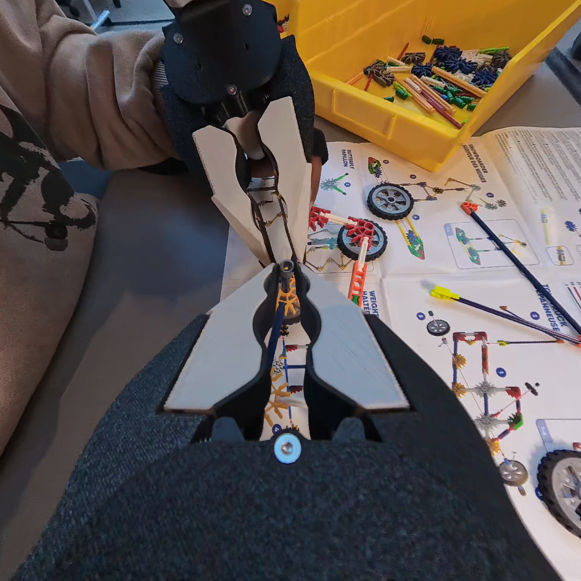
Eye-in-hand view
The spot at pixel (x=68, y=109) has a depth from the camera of 24 centimetres.
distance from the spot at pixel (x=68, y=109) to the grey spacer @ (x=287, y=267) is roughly 29 centimetres
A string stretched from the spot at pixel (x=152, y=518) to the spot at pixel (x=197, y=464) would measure 1 centimetre.
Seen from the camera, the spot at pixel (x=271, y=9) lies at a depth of 14 centimetres.
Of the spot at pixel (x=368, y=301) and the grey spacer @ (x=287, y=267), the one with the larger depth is the spot at pixel (x=368, y=301).
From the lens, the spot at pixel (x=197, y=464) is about 5 centimetres away.
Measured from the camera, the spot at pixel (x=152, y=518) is 4 centimetres away.
